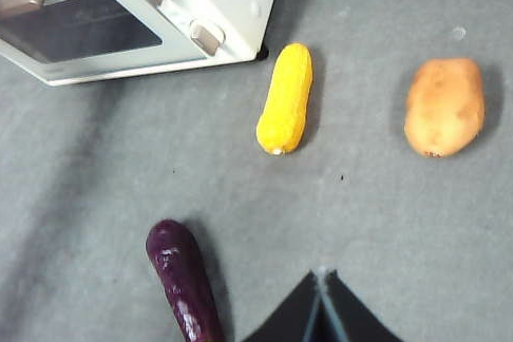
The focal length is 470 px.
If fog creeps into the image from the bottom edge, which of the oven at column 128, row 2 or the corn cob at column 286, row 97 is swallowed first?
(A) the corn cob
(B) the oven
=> A
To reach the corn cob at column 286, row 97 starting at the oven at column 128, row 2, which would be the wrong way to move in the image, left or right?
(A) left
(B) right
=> A
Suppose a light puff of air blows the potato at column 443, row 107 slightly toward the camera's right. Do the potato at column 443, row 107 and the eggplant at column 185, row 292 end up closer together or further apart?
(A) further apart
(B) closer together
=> A
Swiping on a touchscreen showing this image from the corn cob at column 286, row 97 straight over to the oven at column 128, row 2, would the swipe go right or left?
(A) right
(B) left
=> B
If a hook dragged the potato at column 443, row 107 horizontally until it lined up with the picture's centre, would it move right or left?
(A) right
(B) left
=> B
